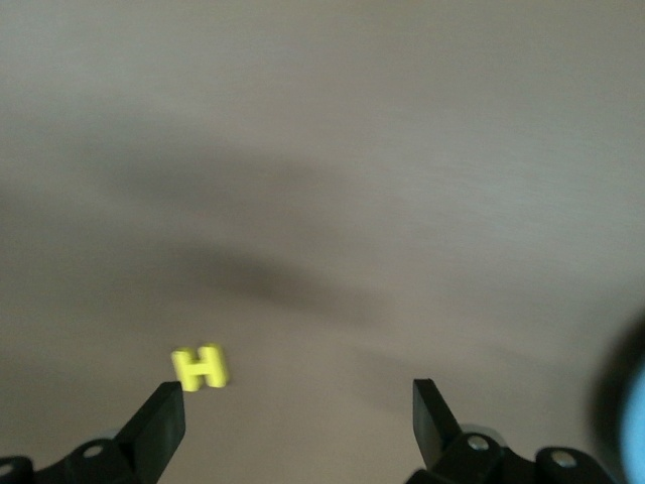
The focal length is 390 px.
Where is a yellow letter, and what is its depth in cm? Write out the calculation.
Pixel: (209, 367)
Endpoints: (176, 371), (225, 364)
Apparent size = sqrt((225 - 176)^2 + (371 - 364)^2) = 49 px
Actual size: about 3.5 cm
Distance = focal length * actual size / apparent size = 390 * 3.5 / 49 = 27.9 cm
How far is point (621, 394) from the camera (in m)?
0.270
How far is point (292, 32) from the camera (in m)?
0.245
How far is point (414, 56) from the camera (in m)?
0.243
